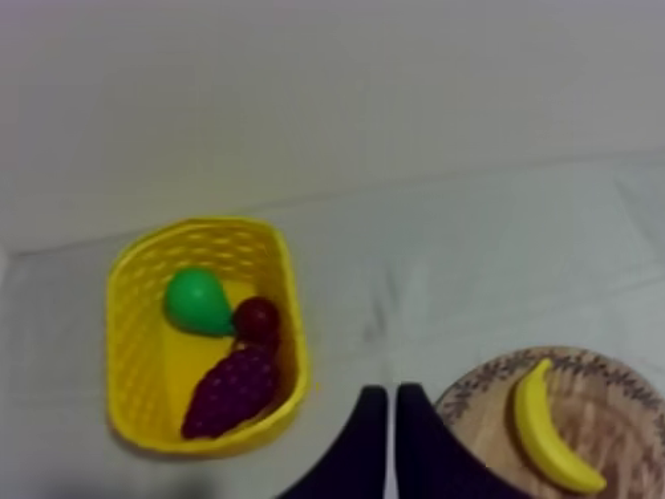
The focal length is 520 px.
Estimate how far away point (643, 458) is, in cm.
46.4
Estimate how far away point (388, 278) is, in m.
0.613
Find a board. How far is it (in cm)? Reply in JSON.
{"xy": [623, 424], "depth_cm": 49.2}
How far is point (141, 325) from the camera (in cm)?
49.5
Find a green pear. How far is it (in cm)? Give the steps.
Position in the image: (198, 299)
Opposite edges: (199, 268), (199, 335)
Apparent size = 335 - 268 = 67 px
Physical size ≈ 7.3 cm
Distance from the camera = focal length * physical size / apparent size = 520 * 7.3 / 67 = 56.7 cm
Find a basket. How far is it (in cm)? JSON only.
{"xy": [133, 360], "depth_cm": 45.8}
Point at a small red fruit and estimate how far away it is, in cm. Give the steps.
Position in the image: (255, 319)
Opposite edges: (252, 341), (265, 298)
Apparent size = sqrt((265 - 252)^2 + (341 - 298)^2) = 45 px
Physical size ≈ 4.9 cm
Distance from the camera = focal length * physical size / apparent size = 520 * 4.9 / 45 = 56.6 cm
